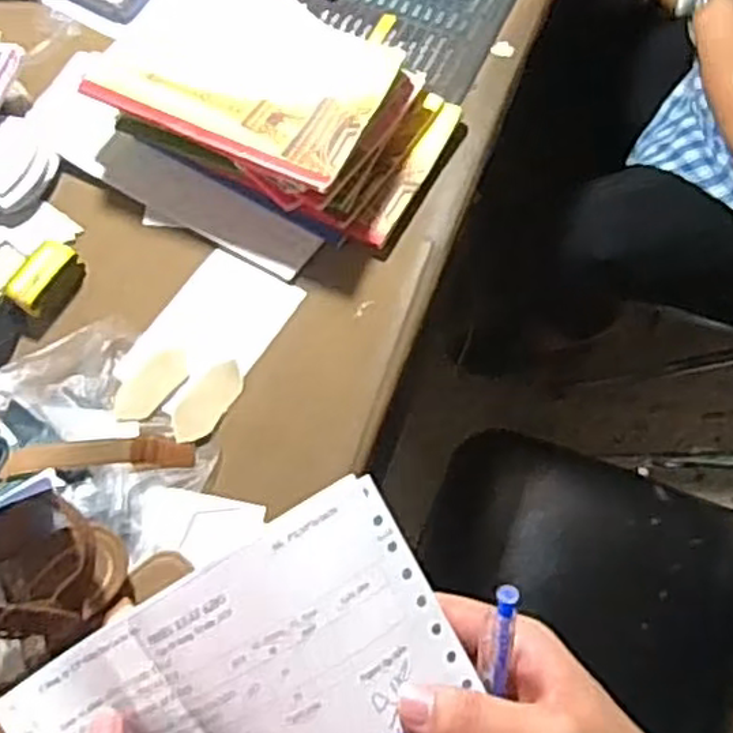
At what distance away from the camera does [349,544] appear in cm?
37.1

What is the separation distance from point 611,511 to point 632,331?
1.792 ft

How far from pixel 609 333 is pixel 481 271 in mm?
260

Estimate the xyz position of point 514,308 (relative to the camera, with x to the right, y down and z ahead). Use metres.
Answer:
(0.273, -0.111, 1.536)

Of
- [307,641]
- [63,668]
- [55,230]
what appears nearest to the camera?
[307,641]

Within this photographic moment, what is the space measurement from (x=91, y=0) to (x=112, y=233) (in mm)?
308

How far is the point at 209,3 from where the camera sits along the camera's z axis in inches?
33.98

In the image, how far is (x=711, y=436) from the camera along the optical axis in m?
1.54

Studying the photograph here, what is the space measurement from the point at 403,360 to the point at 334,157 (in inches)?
7.43

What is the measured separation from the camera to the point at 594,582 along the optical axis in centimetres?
106.2

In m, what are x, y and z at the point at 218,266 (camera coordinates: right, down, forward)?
(-0.137, -0.097, 0.792)

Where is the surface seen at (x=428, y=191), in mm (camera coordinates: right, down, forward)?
(61, -173, 806)

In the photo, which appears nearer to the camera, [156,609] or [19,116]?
[156,609]

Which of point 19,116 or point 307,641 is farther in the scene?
point 19,116

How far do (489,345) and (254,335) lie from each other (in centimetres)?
86.0

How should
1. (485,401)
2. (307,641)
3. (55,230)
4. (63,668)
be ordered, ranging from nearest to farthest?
(307,641)
(63,668)
(55,230)
(485,401)

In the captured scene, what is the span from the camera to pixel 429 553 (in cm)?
110.6

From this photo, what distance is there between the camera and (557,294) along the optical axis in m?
1.51

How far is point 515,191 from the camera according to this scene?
144.9cm

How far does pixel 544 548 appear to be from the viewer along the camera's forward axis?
3.532 feet

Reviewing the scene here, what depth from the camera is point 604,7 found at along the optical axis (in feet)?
4.25

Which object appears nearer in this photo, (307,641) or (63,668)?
(307,641)

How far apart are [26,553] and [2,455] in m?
0.08
